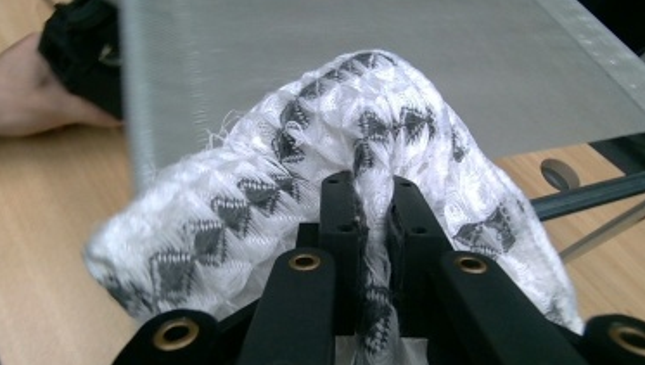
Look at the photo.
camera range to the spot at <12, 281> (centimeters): 26.9
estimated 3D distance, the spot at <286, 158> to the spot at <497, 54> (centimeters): 14.7
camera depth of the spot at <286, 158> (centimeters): 12.0
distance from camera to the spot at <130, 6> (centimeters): 18.2
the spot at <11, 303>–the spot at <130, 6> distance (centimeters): 22.1
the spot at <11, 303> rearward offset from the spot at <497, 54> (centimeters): 6.0
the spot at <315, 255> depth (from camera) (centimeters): 7.4
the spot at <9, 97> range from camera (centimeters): 28.8
